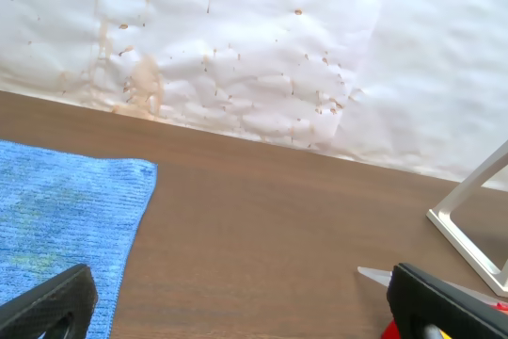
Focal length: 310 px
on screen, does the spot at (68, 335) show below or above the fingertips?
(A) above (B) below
(B) below
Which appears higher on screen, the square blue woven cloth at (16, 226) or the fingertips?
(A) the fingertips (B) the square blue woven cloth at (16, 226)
(B) the square blue woven cloth at (16, 226)
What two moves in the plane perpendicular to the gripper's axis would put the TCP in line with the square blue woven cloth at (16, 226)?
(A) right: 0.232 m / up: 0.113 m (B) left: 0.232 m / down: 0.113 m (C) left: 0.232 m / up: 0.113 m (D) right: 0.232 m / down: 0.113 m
(B) left: 0.232 m / down: 0.113 m
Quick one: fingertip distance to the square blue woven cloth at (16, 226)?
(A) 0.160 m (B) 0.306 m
(B) 0.306 m
